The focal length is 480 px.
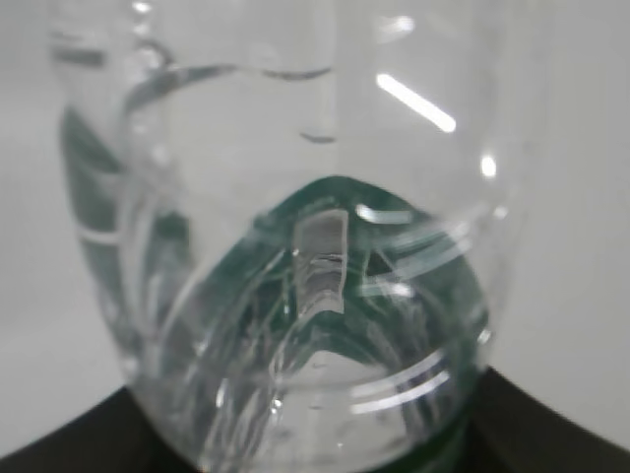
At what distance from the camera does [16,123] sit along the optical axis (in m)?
0.218

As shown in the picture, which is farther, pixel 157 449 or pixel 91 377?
pixel 91 377

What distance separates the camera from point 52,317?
25.6cm

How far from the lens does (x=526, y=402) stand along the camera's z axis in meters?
0.075

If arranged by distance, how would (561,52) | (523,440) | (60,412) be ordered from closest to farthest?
(523,440) → (60,412) → (561,52)

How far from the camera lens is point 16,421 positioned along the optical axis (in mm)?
242

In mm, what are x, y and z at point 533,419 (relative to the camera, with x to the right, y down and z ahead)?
(31, 29, 71)

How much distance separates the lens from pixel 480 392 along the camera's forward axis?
0.079 meters

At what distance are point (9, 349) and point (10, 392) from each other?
2.3 cm

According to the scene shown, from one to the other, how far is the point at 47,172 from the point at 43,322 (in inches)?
3.05

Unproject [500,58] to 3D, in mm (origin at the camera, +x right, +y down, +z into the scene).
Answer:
(130, -114, 346)

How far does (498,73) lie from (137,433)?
346 mm

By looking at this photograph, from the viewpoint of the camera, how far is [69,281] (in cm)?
26.4

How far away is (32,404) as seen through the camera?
25.2 cm

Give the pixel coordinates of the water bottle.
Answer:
(296,255)

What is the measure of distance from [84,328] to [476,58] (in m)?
0.312

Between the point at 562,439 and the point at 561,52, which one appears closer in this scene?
the point at 562,439

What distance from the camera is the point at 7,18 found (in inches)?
8.14
